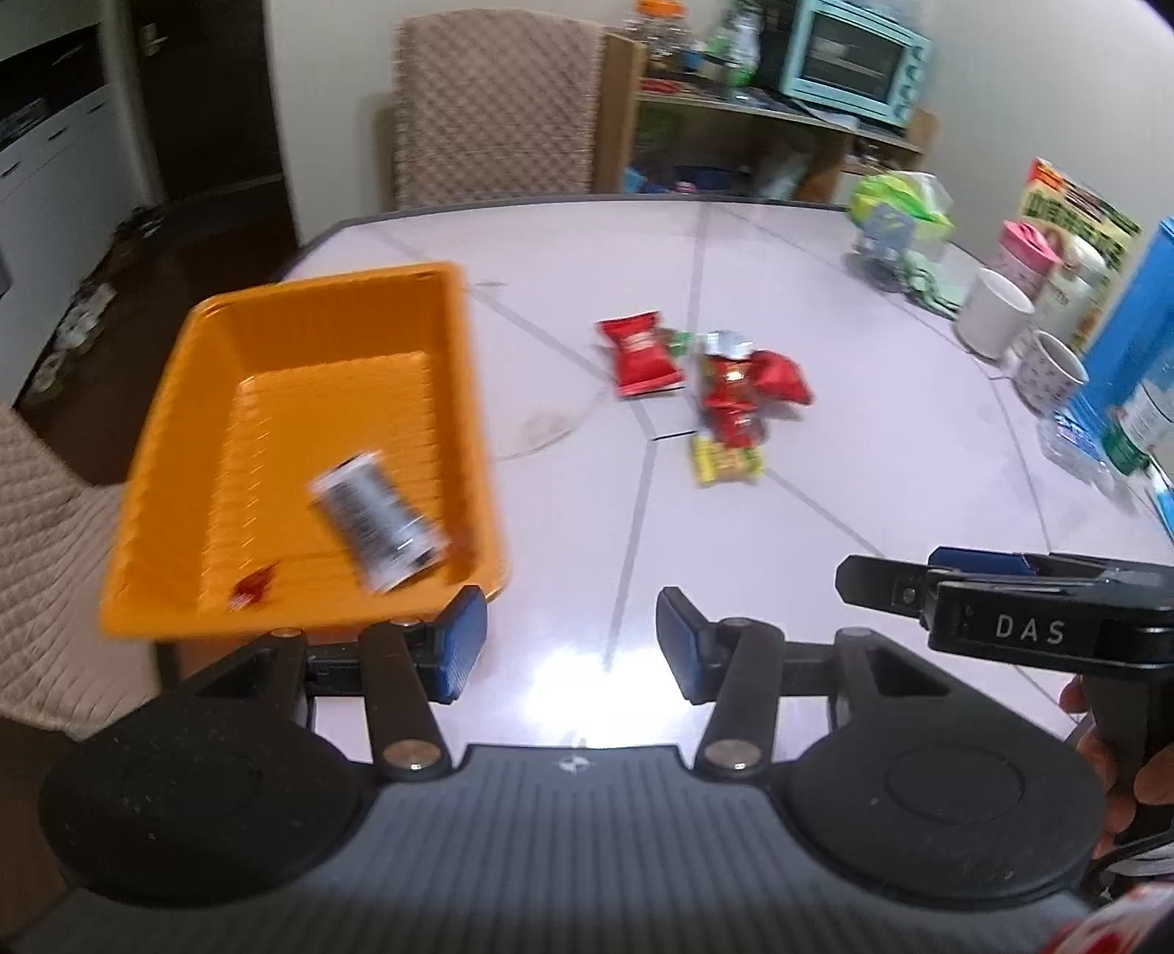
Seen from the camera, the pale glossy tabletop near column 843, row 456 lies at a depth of 39.3 centimetres.
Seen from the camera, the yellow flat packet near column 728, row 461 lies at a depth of 36.2 centimetres.
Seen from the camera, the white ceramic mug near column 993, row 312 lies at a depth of 47.4 centimetres.
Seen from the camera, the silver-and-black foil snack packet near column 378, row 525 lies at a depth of 29.3 centimetres.
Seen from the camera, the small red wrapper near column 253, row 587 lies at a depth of 25.7 centimetres.
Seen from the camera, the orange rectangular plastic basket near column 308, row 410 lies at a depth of 37.3 centimetres.
